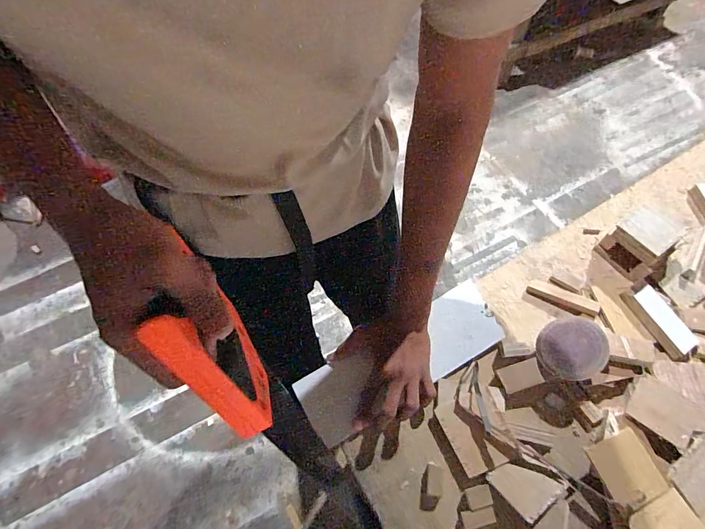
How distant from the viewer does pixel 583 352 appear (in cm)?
44.7

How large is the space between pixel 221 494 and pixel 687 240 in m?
1.297

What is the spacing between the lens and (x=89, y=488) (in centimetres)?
115.8

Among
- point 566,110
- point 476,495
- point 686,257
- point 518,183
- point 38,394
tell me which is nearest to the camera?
point 476,495

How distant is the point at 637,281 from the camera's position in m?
0.506

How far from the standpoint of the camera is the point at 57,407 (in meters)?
1.294

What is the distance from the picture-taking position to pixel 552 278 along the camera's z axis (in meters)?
0.545

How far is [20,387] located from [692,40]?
11.266 ft

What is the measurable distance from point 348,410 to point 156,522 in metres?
1.000

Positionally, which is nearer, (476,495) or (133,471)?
(476,495)

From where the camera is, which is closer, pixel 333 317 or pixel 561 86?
pixel 333 317

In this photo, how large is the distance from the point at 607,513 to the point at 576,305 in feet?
0.844

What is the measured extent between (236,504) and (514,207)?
1477 millimetres

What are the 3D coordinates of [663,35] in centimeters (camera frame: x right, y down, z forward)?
(169.8, -123.8, 199.9)

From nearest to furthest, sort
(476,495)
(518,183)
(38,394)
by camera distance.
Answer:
(476,495), (38,394), (518,183)

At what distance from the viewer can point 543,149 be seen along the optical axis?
1.736m

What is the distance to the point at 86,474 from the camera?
1.173 m

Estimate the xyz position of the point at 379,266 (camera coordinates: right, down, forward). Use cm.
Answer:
(4.1, 0.4, 51.9)

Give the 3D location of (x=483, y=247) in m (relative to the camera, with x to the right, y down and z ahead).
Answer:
(0.541, -0.065, 1.501)

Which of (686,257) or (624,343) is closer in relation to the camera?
(624,343)

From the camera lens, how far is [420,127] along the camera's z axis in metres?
0.388

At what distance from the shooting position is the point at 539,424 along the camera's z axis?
0.452 metres

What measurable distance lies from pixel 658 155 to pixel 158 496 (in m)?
2.278
